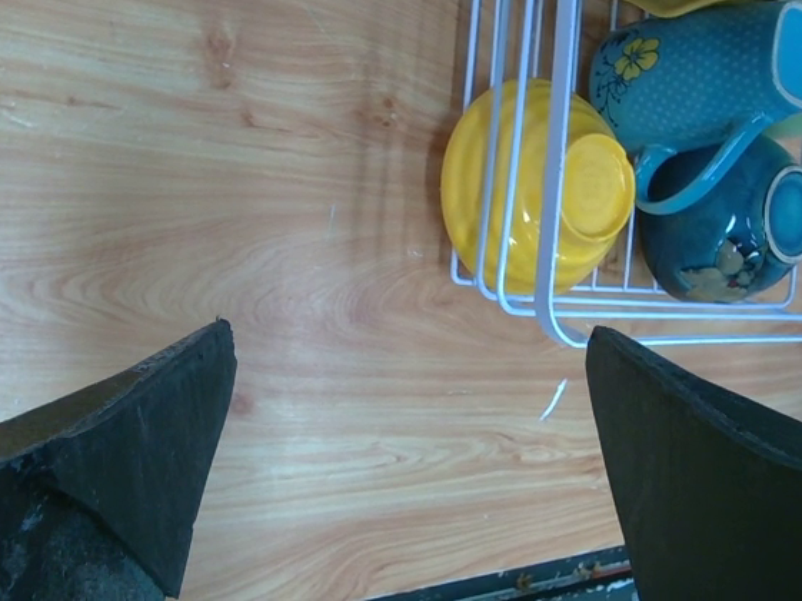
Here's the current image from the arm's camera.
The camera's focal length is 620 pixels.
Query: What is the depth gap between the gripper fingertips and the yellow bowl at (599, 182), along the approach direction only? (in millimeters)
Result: Still 152 mm.
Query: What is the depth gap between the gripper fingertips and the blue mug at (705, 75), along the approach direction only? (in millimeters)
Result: Still 196 mm.
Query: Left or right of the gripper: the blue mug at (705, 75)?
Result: From what I can see, right.
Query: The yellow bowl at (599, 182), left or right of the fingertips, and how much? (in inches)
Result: Looks like 3.8 in to the right.
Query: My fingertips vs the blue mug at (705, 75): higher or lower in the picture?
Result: In the picture, the fingertips appear lower than the blue mug at (705, 75).
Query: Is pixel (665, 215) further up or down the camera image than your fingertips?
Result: Pixel (665, 215) is further up in the camera image.
